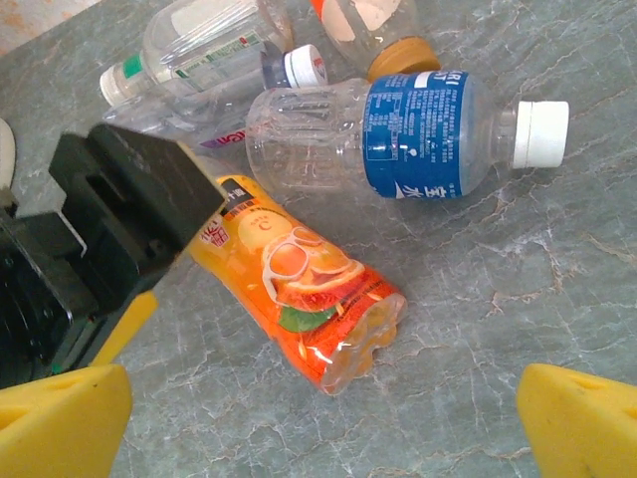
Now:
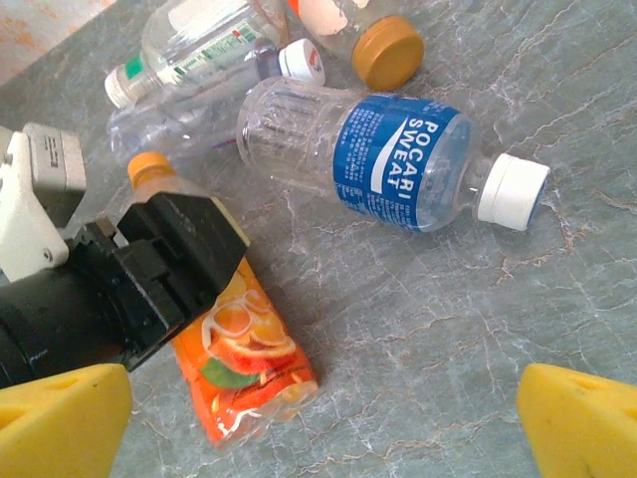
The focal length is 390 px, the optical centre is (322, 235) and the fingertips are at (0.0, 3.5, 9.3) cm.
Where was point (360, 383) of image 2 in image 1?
[344, 406]
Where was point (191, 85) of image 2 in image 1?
[192, 88]
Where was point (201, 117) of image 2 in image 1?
[203, 118]
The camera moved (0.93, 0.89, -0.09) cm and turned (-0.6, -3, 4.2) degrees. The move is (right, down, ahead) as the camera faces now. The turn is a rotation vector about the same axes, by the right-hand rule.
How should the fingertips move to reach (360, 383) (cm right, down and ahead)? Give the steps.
In image 1: (344, 406)
Lens distortion: small
With the camera's turn undone = (344, 406) rotated by (0.6, 3, -4.2) degrees = (377, 399)
Disparity in x = 377 - 360 = 17 px
Pixels from centre = 377 - 322 = 55 px
Depth = (focal length × move right - pixels from centre × move ahead) / disparity = (390 × 0.93 - 55 × (-0.09)) / 17 = (362.7 - (-4.95)) / 17 = 367.65 / 17 = 21.6 cm
Right of the camera = (x - centre x) × depth / focal length = (360 - 322) × 21.6 / 390 = 2.1 cm
Down from the camera = (y - centre y) × depth / focal length = (383 - 235) × 21.6 / 390 = 8.2 cm
Offset = (right, down, depth) - fingertips = (2.1, 8.2, 21.6) - (0.0, 3.5, 9.3) = (2.1, 4.7, 12.3) cm
Would the fingertips close on that exact spot? no
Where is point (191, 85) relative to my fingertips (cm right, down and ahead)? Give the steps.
In image 1: (192, 88)
Lens distortion: small
With the camera's turn undone = (192, 88) rotated by (0.6, 3, -4.2) degrees = (203, 95)
Disparity in x = 203 - 191 = 12 px
Pixels from centre = 203 - 322 = -119 px
Depth = (focal length × move right - pixels from centre × move ahead) / disparity = (390 × 0.93 - (-119) × (-0.09)) / 12 = (362.7 - 10.71) / 12 = 351.99 / 12 = 29.3 cm
Right of the camera = (x - centre x) × depth / focal length = (191 - 322) × 29.3 / 390 = -9.8 cm
Down from the camera = (y - centre y) × depth / focal length = (85 - 235) × 29.3 / 390 = -11.3 cm
Offset = (right, down, depth) - fingertips = (-9.8, -11.3, 29.3) - (0.0, 3.5, 9.3) = (-9.8, -14.8, 20.0) cm
Would the fingertips close on that exact spot? no
